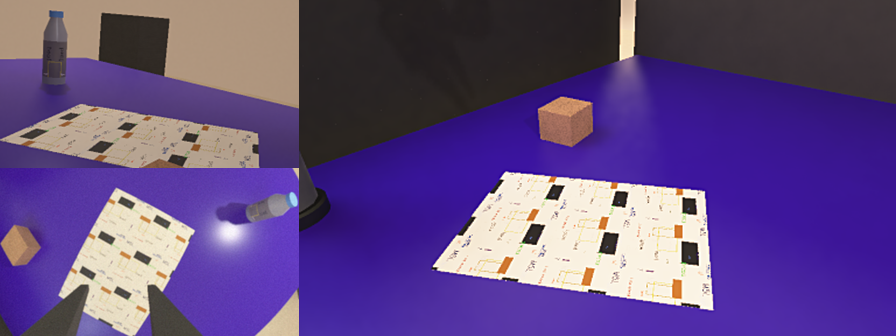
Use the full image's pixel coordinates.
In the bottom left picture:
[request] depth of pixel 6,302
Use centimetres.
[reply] I'd say 33.2 centimetres.
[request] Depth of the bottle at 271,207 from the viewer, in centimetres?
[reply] Estimated at 28.7 centimetres.
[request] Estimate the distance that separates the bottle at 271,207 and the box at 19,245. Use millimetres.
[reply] Best guess: 568 millimetres.
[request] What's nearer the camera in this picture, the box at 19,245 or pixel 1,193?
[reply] Pretty sure it's the box at 19,245.
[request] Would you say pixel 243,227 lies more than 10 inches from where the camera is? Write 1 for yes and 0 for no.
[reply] 1
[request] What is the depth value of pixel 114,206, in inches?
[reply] The depth is 14.1 inches.
